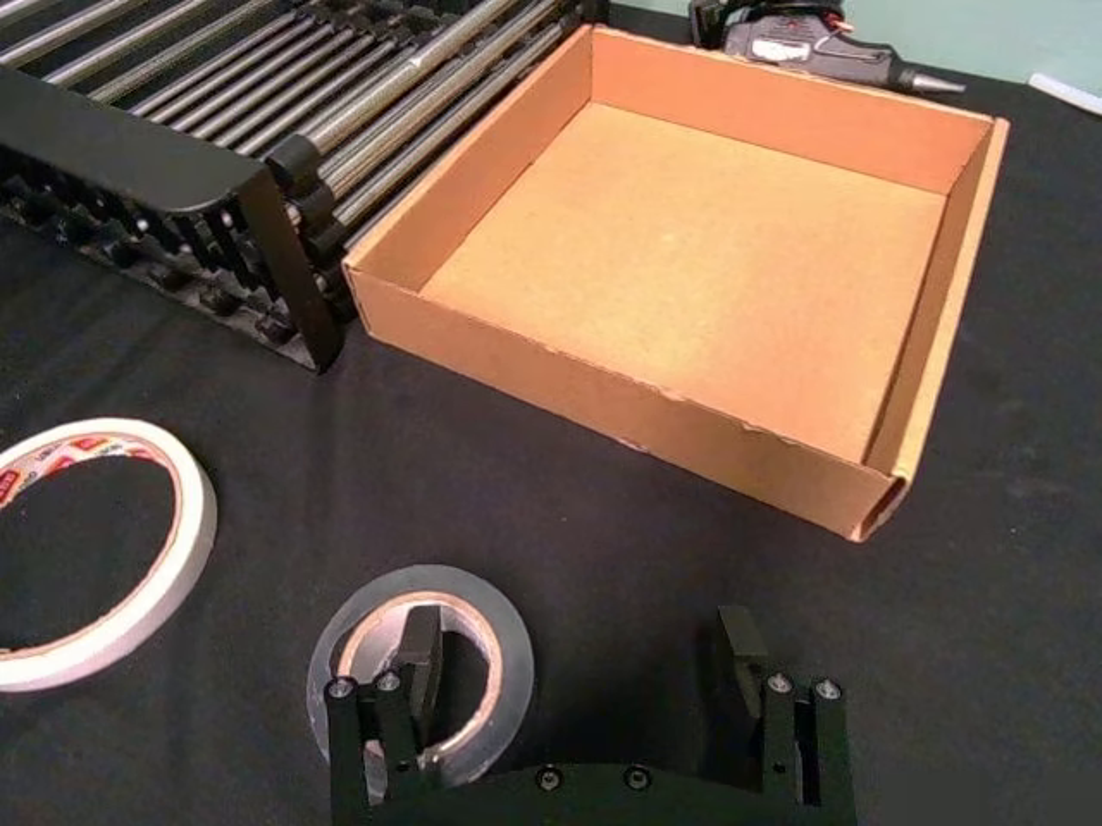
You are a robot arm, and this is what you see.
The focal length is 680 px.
[request] I need the width of the brown box at [603, 388]. Answer in cm. No need to be exact. Return JSON.
[reply] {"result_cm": 20}
[request] Estimate the distance between the camera and the black box at [157, 164]. Answer in cm. No need to be exact. Return JSON.
[reply] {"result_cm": 20}
[request] closer to camera: the brown box at [603, 388] or the silver tape at [512, 628]? Return JSON.
[reply] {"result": "silver tape"}
